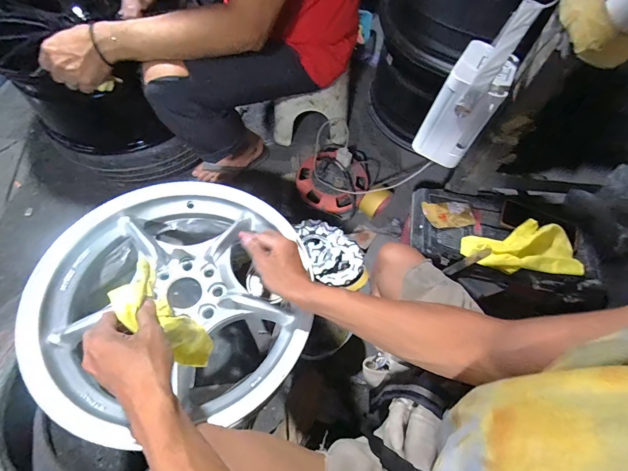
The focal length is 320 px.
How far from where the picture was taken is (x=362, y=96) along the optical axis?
3.668 feet

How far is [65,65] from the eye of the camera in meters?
0.53

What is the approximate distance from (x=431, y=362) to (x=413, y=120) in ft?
2.57

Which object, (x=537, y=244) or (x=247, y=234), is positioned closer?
(x=247, y=234)

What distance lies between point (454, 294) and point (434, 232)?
16.6cm

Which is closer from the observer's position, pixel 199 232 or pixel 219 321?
pixel 219 321

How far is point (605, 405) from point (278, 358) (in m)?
0.37

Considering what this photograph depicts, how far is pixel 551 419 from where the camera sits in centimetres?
21.9

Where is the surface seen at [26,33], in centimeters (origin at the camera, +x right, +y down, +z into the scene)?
(-65.5, -46.1, 72.0)

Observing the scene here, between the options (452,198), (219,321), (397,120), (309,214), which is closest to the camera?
(219,321)

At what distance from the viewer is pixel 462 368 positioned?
1.173ft

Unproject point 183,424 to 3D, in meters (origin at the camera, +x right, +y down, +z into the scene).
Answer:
(-0.119, 0.173, 0.288)

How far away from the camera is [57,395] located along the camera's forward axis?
1.277 ft

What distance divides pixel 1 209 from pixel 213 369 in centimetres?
86.2

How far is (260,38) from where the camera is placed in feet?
1.85

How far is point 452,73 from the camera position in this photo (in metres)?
0.52

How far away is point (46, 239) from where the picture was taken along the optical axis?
88.2 cm

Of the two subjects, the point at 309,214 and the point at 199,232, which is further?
the point at 309,214

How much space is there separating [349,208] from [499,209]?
1.183 ft

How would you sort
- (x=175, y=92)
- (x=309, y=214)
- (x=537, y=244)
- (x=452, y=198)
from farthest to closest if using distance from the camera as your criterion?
1. (x=309, y=214)
2. (x=452, y=198)
3. (x=537, y=244)
4. (x=175, y=92)

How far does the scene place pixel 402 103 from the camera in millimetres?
944

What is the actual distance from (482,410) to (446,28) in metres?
0.77

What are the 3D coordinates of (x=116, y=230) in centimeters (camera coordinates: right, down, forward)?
(-34.2, -0.8, 54.6)
